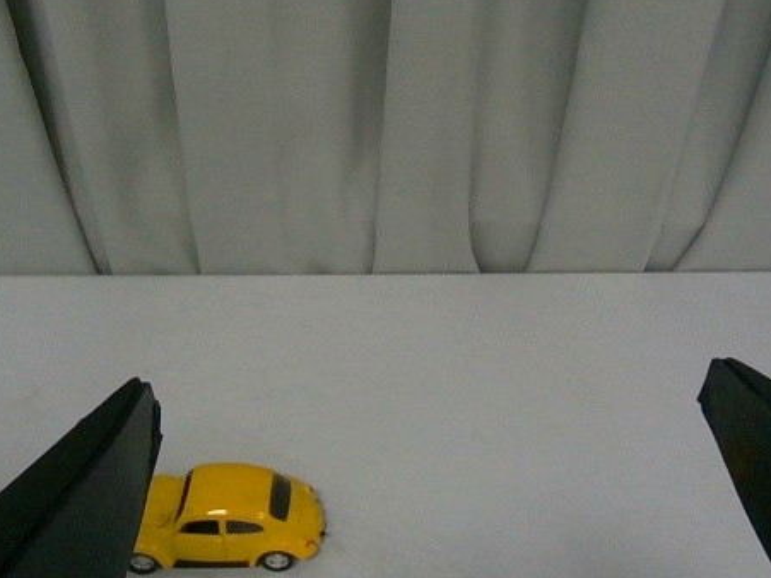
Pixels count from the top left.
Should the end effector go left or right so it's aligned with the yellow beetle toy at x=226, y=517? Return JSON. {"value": "left"}
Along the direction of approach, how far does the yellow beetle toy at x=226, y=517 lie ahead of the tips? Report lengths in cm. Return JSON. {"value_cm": 14.4}
